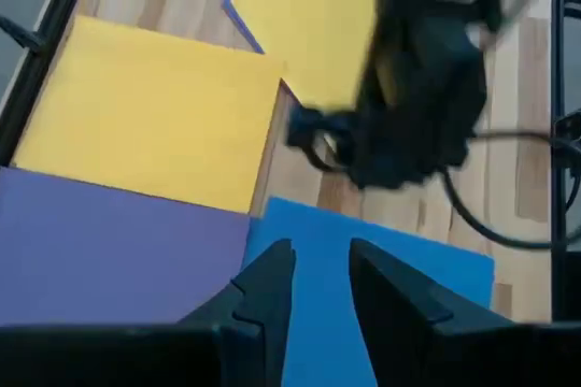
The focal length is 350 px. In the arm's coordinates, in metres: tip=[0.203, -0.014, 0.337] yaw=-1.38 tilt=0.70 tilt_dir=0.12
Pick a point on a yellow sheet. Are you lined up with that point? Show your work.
Yellow sheet: pixel (150, 124)
Going straight down, the gripper lands at: (285, 306)
Gap right in the image ≈ -0.185 m
Gap up in the image ≈ 0.232 m
Image right, in the arm's axes = (cos(yaw), sin(yaw)) = (cos(-1.38), sin(-1.38)) = (0.190, -0.982)
Image up, in the arm's axes = (-sin(yaw), cos(yaw)) = (0.982, 0.190)
Move = gap right × image right + gap up × image up = -0.185 × (0.190, -0.982) + 0.232 × (0.982, 0.190) = (0.193, 0.226) m
Target = tip + move = (0.203, -0.014) + (0.193, 0.226) = (0.396, 0.212) m
Length of the move = √(0.193² + 0.226²) = 0.297 m
Lined up (within 0.02 m)? 0.297 ≥ 0.02, so no
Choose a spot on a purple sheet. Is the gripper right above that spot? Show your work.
Purple sheet: pixel (89, 253)
Going straight down, the gripper lands at: (285, 306)
Gap right in the image ≈ -0.240 m
Gap up in the image ≈ 0.060 m
Image right, in the arm's axes = (cos(yaw), sin(yaw)) = (cos(-1.38), sin(-1.38)) = (0.190, -0.982)
Image up, in the arm's axes = (-sin(yaw), cos(yaw)) = (0.982, 0.190)
Move = gap right × image right + gap up × image up = -0.240 × (0.190, -0.982) + 0.060 × (0.982, 0.190) = (0.013, 0.247) m
Target = tip + move = (0.203, -0.014) + (0.013, 0.247) = (0.216, 0.233) m
Length of the move = √(0.013² + 0.247²) = 0.247 m
Lined up (within 0.02 m)? 0.247 ≥ 0.02, so no
